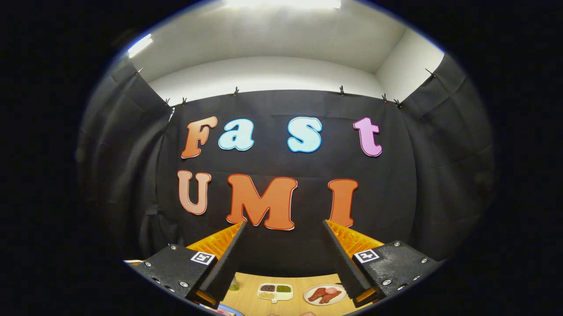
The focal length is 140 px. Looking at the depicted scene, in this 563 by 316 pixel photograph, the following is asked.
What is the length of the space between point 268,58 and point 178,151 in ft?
7.377

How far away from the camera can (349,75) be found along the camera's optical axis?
5.935ft

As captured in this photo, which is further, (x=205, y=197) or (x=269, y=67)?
(x=269, y=67)

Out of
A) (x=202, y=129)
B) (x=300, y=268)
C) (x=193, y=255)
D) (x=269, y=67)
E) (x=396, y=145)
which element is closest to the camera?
(x=193, y=255)

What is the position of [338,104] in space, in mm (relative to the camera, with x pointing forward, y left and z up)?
(888, -369, 477)

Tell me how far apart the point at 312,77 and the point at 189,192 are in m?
2.180

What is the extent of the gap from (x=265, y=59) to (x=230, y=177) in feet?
7.810

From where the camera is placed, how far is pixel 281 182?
0.701 meters

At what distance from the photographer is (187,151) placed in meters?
0.860

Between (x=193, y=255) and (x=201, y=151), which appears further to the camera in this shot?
(x=201, y=151)

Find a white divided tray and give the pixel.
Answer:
(275, 292)

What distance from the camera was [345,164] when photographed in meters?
0.712

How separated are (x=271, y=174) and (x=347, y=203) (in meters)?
0.422

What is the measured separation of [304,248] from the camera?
0.592 m

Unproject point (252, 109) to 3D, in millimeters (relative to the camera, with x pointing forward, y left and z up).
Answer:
(934, 231, 435)

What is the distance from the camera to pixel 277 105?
0.927 meters

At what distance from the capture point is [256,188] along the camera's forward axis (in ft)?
2.316

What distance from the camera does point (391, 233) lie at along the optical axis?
1.809 feet
